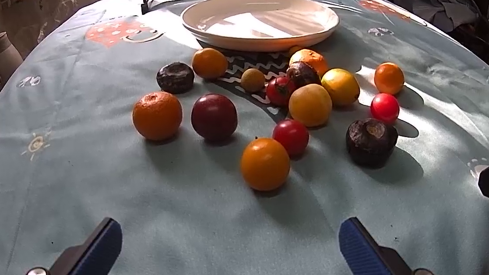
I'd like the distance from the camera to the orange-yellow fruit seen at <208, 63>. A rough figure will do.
About 298 mm.
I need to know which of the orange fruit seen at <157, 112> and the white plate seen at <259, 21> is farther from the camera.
The white plate.
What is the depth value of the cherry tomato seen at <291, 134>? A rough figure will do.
About 206 mm.
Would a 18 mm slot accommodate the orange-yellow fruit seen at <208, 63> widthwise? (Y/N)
N.
